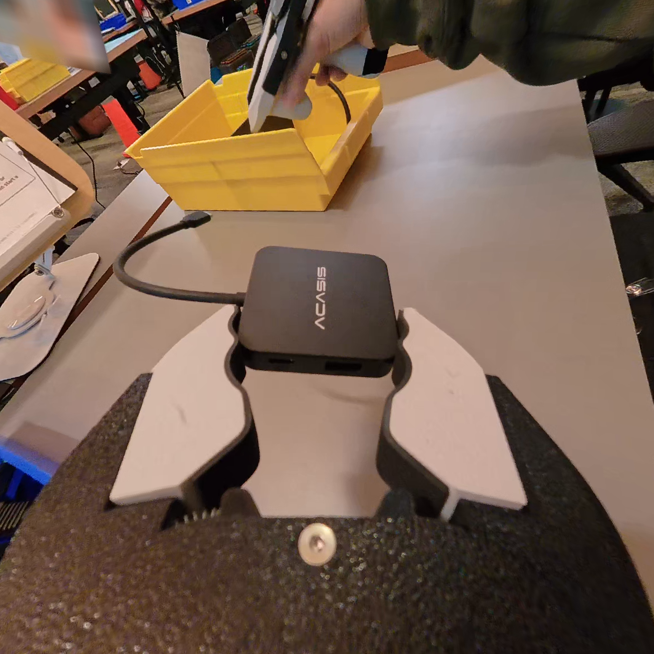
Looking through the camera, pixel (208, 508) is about 7 centimeters away.
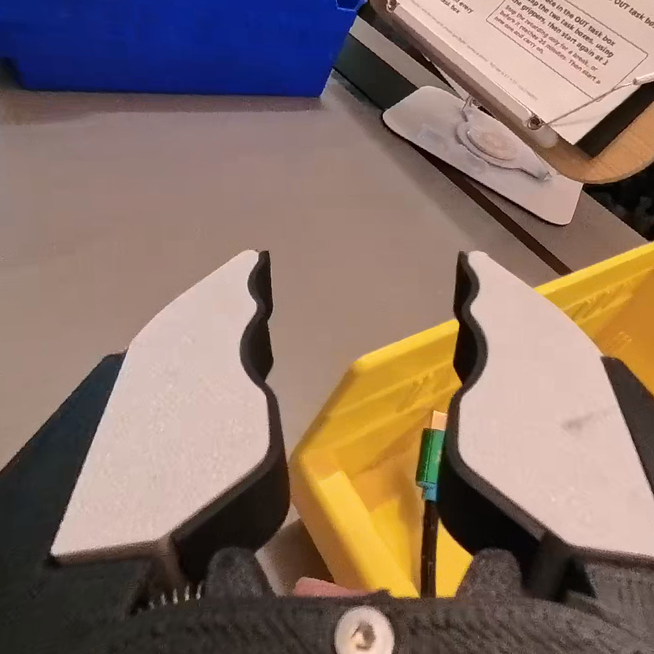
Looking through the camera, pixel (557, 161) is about 38 centimeters away.
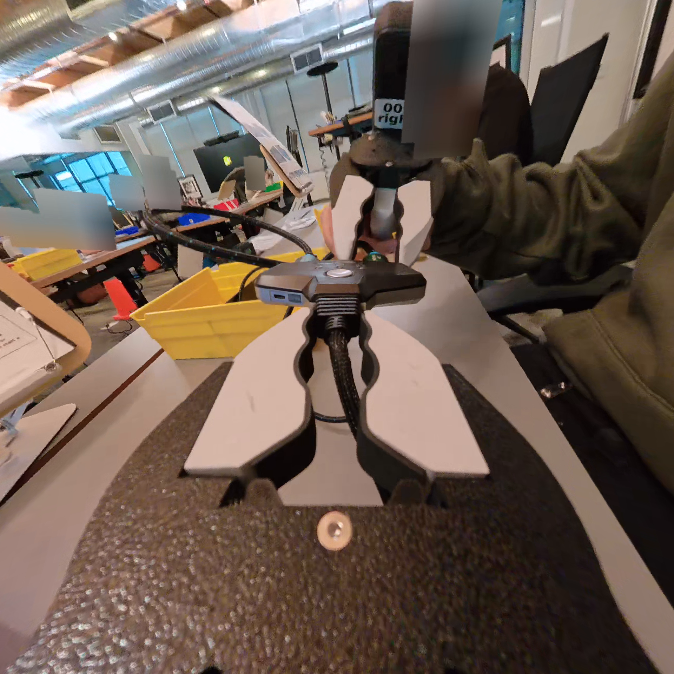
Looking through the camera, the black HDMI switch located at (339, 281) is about 15 centimeters away.
